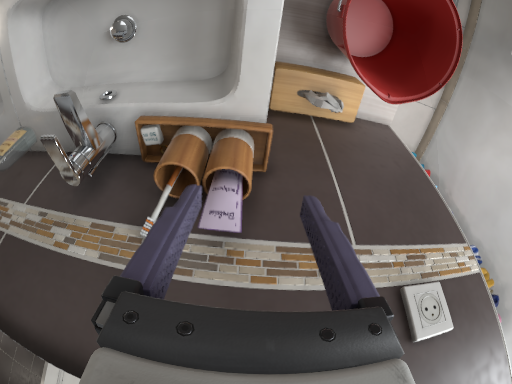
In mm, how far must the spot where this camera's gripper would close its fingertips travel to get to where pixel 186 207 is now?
53

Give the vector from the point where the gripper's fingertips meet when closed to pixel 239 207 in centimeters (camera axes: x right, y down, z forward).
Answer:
(-1.8, 1.3, 12.2)

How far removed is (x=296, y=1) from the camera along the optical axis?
46.0cm

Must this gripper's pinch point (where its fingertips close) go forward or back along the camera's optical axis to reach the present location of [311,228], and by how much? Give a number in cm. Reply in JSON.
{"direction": "back", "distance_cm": 3.1}

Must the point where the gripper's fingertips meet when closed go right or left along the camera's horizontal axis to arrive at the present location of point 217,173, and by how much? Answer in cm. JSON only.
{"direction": "left", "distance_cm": 5.1}

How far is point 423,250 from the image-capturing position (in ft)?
1.07

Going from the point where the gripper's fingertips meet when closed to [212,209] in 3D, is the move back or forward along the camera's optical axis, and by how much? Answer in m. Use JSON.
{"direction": "forward", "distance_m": 0.112}

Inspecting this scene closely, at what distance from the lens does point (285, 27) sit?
0.51 metres

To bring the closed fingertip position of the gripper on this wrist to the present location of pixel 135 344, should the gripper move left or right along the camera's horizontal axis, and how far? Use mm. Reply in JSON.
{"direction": "left", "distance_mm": 26}

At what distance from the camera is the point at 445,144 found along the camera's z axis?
3.606 feet

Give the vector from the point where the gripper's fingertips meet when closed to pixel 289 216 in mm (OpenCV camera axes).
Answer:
(55, 31, 188)

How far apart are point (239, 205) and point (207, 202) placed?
4.1 cm

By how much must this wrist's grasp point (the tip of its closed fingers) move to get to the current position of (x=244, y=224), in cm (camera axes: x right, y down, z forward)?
(-1.4, 4.1, 16.8)

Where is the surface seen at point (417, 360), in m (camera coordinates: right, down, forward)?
(0.208, 0.217, 0.193)

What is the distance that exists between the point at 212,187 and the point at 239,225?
0.224ft

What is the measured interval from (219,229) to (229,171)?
9.2 centimetres

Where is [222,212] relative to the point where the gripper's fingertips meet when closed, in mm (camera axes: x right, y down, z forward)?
(-37, 18, 111)

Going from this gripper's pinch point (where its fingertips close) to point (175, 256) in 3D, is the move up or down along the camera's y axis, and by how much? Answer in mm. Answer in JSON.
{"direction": "down", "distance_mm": 24}

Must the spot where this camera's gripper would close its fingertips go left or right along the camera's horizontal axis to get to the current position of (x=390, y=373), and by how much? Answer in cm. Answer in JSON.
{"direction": "right", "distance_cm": 3.6}

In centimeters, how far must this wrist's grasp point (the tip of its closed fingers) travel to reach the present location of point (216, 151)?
18.4
